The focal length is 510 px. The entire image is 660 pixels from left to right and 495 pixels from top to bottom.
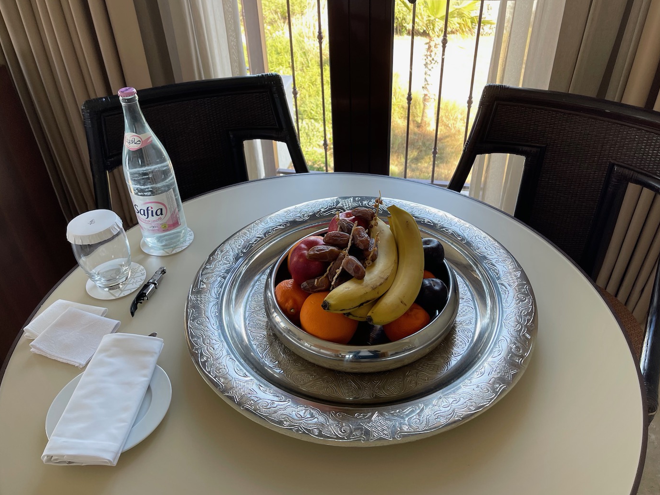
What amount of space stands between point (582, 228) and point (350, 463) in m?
0.92

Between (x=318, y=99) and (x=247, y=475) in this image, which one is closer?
(x=247, y=475)

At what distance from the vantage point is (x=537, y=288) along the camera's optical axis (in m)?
0.87

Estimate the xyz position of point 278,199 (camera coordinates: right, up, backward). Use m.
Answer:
(-0.12, 0.11, -1.14)

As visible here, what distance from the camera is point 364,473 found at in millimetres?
618

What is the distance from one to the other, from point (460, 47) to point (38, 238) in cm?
189

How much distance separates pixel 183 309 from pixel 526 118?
3.02 feet

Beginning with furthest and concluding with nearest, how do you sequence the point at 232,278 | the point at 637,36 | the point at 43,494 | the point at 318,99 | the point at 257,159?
the point at 318,99 → the point at 257,159 → the point at 637,36 → the point at 232,278 → the point at 43,494

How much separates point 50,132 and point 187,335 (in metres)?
1.61

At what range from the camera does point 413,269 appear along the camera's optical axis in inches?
28.9

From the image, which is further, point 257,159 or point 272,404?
point 257,159

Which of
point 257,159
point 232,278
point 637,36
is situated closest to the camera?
point 232,278

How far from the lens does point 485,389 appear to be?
0.66m

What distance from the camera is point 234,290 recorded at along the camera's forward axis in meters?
0.87

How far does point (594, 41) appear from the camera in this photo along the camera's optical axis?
149cm

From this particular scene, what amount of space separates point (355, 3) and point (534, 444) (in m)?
1.43

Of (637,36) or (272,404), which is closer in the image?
(272,404)

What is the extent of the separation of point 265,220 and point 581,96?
78cm

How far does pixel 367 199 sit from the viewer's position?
1.06 metres

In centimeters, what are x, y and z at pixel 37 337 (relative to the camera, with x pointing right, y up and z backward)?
(-45, -14, -80)

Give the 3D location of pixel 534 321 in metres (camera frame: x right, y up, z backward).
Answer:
(0.31, -0.11, -0.75)

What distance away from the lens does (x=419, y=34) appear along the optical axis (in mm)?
2271

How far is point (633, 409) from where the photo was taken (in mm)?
668
